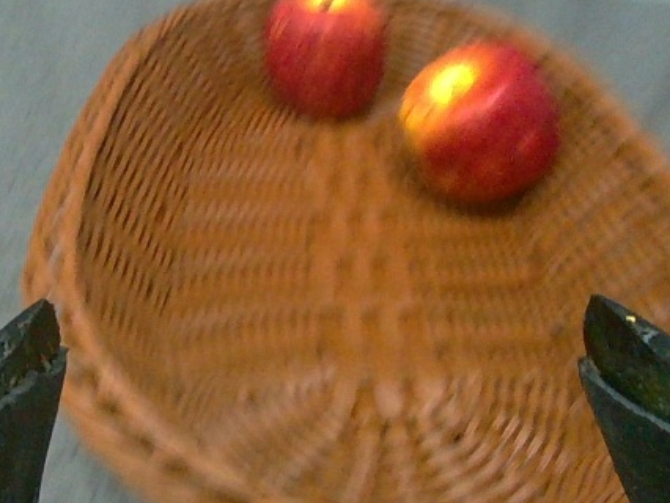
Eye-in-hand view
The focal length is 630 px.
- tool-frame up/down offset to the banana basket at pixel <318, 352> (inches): down by 4
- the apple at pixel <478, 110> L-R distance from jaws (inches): right by 3
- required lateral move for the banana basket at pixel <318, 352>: right
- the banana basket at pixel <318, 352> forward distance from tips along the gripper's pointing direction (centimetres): 9
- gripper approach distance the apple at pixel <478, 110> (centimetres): 16
